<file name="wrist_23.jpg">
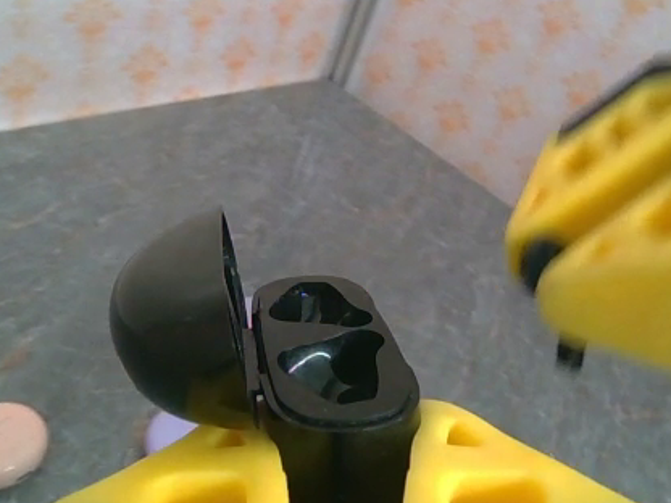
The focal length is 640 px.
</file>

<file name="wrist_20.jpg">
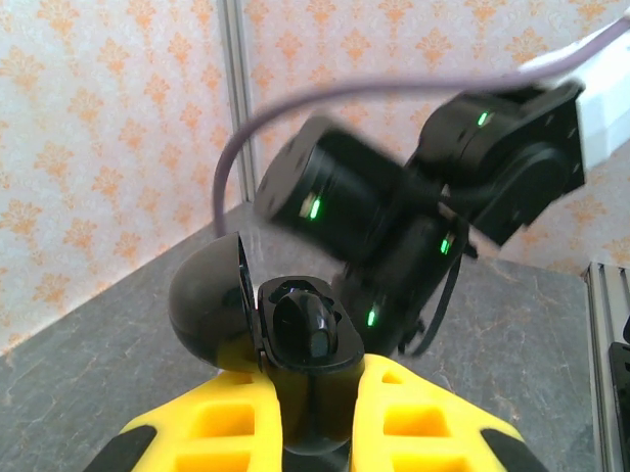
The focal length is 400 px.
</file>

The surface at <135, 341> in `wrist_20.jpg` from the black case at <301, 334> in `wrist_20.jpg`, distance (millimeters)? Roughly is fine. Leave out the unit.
561

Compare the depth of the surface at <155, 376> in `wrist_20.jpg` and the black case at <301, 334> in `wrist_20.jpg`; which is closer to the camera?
black case at <301, 334> in `wrist_20.jpg`

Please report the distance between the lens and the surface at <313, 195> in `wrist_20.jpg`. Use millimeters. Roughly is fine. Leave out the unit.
196

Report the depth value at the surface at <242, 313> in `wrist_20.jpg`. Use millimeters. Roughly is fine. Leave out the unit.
70

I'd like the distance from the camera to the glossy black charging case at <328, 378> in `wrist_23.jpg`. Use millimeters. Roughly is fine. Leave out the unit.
94

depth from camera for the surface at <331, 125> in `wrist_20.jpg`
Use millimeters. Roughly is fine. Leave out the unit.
192

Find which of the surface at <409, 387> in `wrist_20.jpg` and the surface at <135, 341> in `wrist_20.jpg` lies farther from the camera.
surface at <135, 341> in `wrist_20.jpg`

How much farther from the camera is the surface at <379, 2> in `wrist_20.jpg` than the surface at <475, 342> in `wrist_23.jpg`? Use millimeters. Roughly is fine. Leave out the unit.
94

